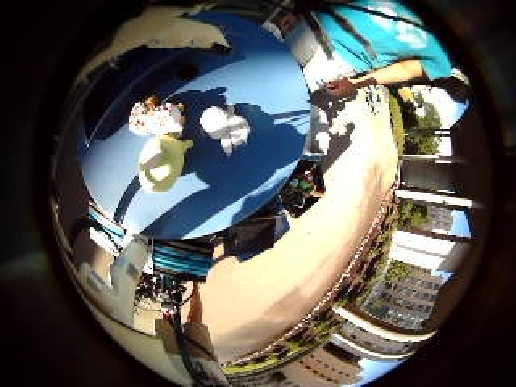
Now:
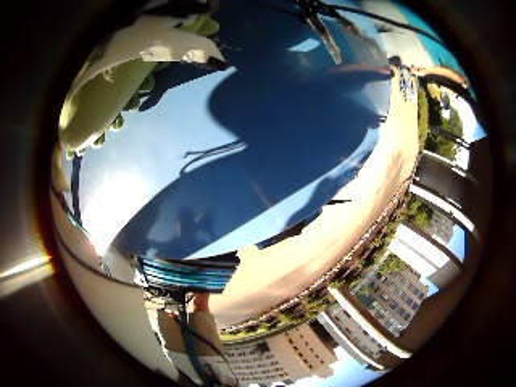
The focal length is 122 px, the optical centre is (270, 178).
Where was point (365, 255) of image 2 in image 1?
[364, 268]
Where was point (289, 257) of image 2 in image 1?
[280, 281]
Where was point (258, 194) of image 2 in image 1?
[214, 205]
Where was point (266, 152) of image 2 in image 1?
[215, 189]
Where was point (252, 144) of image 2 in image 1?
[209, 186]
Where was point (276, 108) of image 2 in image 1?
[217, 173]
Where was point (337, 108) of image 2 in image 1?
[248, 164]
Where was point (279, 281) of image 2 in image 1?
[276, 307]
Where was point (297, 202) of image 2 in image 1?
[234, 210]
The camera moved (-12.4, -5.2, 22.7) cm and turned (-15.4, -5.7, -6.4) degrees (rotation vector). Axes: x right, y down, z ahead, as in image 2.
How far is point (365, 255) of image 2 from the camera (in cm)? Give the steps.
In image 1: (364, 268)
Lens distortion: too large to triangulate
Depth by eye ≈ 353.9 cm
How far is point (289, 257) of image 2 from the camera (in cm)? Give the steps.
In image 1: (280, 281)
Lens distortion: too large to triangulate
Depth by eye ≈ 167.9 cm
